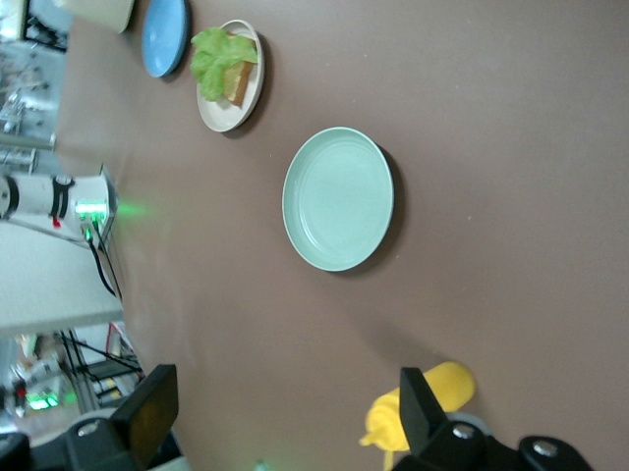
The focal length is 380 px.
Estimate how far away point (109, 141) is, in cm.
117.3
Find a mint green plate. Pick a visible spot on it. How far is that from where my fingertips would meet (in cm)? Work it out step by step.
Where the fingertips would meet: pixel (291, 375), depth ≈ 16.4 cm
Mint green plate: pixel (337, 201), depth ≈ 54.5 cm
Forward = object depth − fingertip depth = 54.5 − 16.4 = 38.1 cm
Right of the fingertips ≈ 4.0 cm
Down from the fingertips ≈ -11.1 cm
Straight-line distance = √(forward² + right² + down²) = √(38.1² + 4.0² + (-11.1)²) = 39.9 cm
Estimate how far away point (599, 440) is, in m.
0.34
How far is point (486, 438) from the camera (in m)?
0.10
